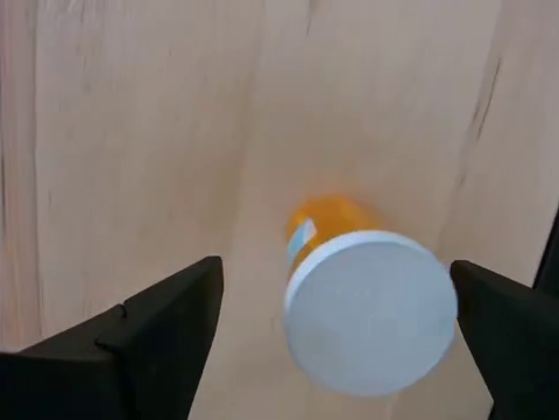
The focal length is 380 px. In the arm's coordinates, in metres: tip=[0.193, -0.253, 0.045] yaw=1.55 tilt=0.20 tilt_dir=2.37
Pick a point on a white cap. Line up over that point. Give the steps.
White cap: pixel (370, 301)
Going straight down, the gripper lands at: (342, 279)
Error right in the picture ~ 0.004 m
Error up in the picture ~ -0.002 m
Picture right, in the arm's axes = (cos(yaw), sin(yaw)) = (cos(1.55), sin(1.55)) = (0.021, 1.000)
Picture up, in the arm's axes = (-sin(yaw), cos(yaw)) = (-1.000, 0.021)
Move = error right * picture right + error up * picture up = 0.004 * (0.021, 1.000) + (-0.002) * (-1.000, 0.021) = (0.002, 0.004) m
Target = tip + move = (0.193, -0.253) + (0.002, 0.004) = (0.195, -0.249) m
Distance to move = sqrt(0.002**2 + 0.004**2) = 0.004 m
Lined up before the move (within 0.02 m)? 0.004 < 0.02, so yes
